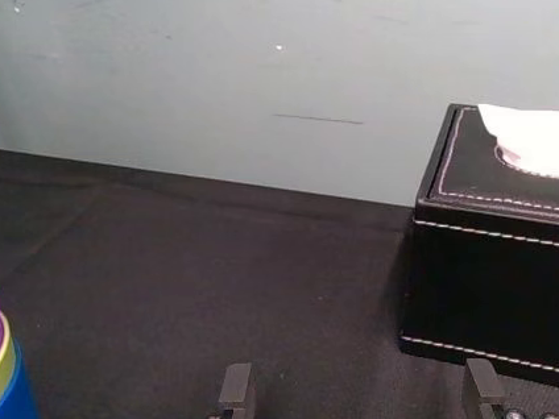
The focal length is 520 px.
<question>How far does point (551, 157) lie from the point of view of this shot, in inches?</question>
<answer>9.4</answer>
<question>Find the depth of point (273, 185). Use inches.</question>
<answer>29.7</answer>
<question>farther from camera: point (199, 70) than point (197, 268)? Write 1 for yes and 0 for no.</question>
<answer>1</answer>
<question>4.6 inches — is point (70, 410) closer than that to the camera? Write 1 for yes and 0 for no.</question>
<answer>0</answer>
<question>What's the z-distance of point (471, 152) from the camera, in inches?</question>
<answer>10.2</answer>
